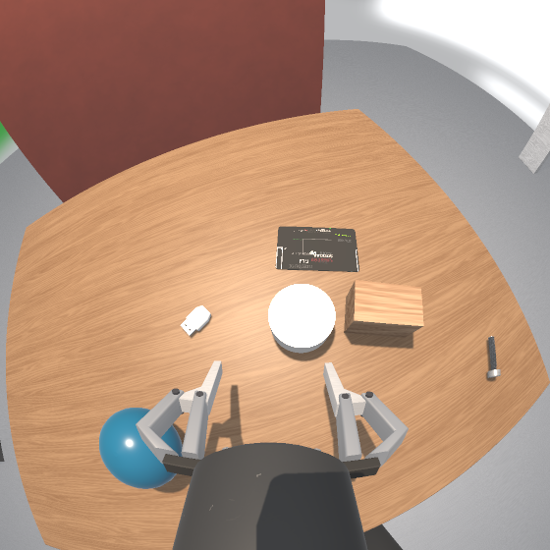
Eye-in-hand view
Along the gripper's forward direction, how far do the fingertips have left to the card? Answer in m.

0.111 m

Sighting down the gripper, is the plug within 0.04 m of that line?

no

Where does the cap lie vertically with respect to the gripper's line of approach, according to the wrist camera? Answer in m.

up 0.023 m

